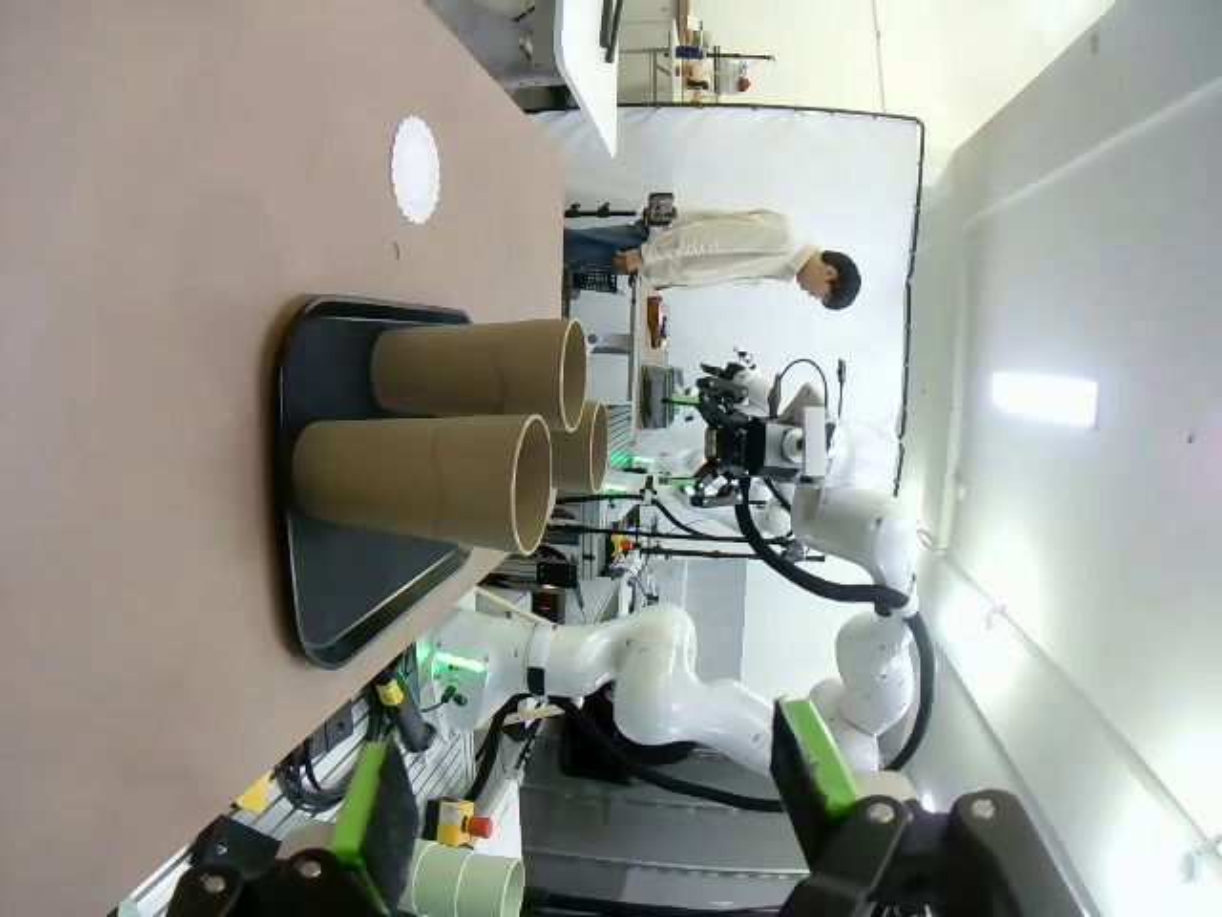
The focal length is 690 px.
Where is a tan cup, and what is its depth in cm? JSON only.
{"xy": [455, 478], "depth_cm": 38.8}
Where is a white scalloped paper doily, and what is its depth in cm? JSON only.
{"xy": [413, 153], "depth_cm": 54.8}
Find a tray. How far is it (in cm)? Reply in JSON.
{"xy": [354, 581], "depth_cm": 50.8}
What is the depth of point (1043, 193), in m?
2.50
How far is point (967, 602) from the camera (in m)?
3.21
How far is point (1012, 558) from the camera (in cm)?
277.5
